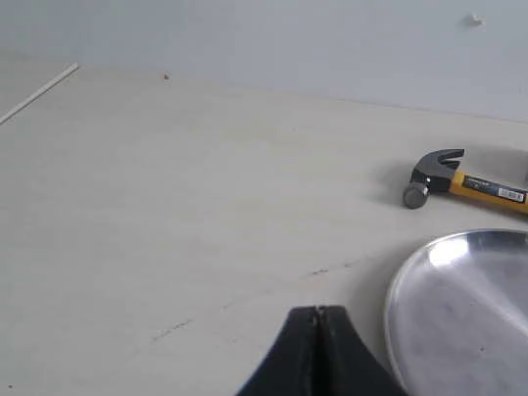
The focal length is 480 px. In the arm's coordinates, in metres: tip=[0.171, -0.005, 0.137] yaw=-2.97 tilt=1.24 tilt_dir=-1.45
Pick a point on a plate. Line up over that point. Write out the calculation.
Plate: pixel (509, 342)
Spot straight below the gripper: below the picture
Error right in the picture ≈ 0.164 m
Error up in the picture ≈ 0.137 m
Picture right, in the arm's axes = (cos(yaw), sin(yaw)) = (cos(-2.97), sin(-2.97)) = (-0.985, -0.171)
Picture up, in the arm's axes = (-sin(yaw), cos(yaw)) = (0.171, -0.985)
Move = error right × picture right + error up × picture up = 0.164 × (-0.985, -0.171) + 0.137 × (0.171, -0.985) = (-0.138, -0.163) m
Target = tip + move = (0.171, -0.005) + (-0.138, -0.163) = (0.033, -0.168) m
Distance to move = √((-0.138)² + (-0.163)²) = 0.214 m
Lined up to begin with (within 0.02 m)? 0.214 ≥ 0.02, so no
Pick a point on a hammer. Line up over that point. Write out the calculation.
Hammer: pixel (509, 195)
Spot straight below the gripper: below the picture
Error right in the picture ≈ 0.219 m
Error up in the picture ≈ 0.311 m
Picture right, in the arm's axes = (cos(yaw), sin(yaw)) = (cos(-2.97), sin(-2.97)) = (-0.985, -0.171)
Picture up, in the arm's axes = (-sin(yaw), cos(yaw)) = (0.171, -0.985)
Move = error right × picture right + error up × picture up = 0.219 × (-0.985, -0.171) + 0.311 × (0.171, -0.985) = (-0.163, -0.344) m
Target = tip + move = (0.171, -0.005) + (-0.163, -0.344) = (0.008, -0.349) m
Distance to move = √((-0.163)² + (-0.344)²) = 0.381 m
Lined up to begin with (within 0.02 m)? 0.381 ≥ 0.02, so no
